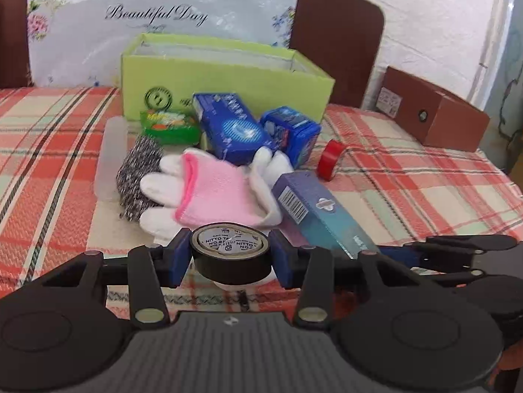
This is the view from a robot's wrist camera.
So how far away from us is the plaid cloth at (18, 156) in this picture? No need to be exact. Its depth is about 24 cm.
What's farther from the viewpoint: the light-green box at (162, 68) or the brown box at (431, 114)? That's the brown box.
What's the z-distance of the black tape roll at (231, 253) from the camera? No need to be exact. The camera is 13 cm from the black tape roll at (231, 253).
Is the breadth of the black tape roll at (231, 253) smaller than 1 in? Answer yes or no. No
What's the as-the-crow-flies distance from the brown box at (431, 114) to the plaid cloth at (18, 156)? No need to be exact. 65 cm
